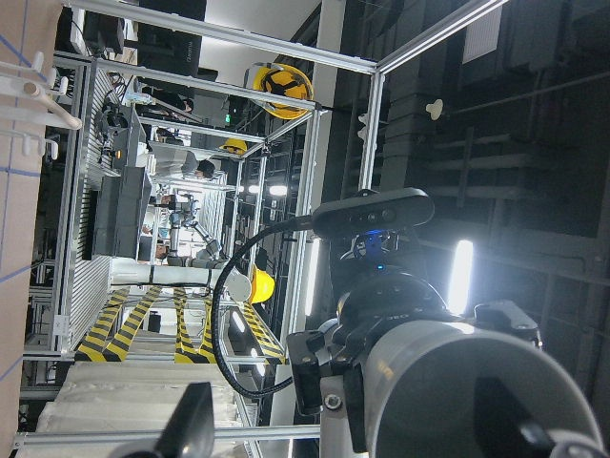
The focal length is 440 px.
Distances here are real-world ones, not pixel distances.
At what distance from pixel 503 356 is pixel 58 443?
4.690 feet

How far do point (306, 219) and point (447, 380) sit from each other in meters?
0.148

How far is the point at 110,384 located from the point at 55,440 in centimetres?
161.8

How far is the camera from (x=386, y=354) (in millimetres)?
194

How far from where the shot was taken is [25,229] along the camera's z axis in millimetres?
1079

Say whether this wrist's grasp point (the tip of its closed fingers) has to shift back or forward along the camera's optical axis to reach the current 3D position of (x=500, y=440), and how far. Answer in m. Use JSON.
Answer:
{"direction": "back", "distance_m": 0.042}

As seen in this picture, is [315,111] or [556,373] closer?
[556,373]

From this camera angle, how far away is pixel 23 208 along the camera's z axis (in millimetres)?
1054

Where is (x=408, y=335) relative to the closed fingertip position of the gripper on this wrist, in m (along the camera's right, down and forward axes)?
(0.033, -0.010, 0.039)

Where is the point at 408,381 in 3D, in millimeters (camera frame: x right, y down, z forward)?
(43, 64, 189)

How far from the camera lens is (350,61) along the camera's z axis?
1.330 meters

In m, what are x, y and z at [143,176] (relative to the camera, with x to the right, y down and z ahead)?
(-0.721, -0.236, 1.940)

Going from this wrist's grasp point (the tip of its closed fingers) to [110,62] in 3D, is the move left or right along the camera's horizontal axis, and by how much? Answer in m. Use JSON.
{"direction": "left", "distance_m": 0.790}

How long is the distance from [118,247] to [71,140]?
1.648 feet

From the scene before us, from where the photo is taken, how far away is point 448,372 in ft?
0.623

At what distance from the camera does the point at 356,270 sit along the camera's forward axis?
0.978ft

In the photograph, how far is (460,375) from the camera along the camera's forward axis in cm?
19.6

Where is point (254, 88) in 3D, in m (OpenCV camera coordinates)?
(-0.229, -0.607, 1.883)

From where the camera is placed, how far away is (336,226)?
0.299 m

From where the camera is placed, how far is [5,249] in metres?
0.962

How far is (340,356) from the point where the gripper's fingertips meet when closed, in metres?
0.059

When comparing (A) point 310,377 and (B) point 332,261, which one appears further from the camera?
(B) point 332,261

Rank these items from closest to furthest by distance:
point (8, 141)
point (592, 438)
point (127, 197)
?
point (592, 438)
point (8, 141)
point (127, 197)

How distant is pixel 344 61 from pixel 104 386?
95.13 inches

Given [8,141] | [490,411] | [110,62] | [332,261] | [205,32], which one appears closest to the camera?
[490,411]

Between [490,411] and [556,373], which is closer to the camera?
[490,411]

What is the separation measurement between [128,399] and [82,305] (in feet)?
2.985
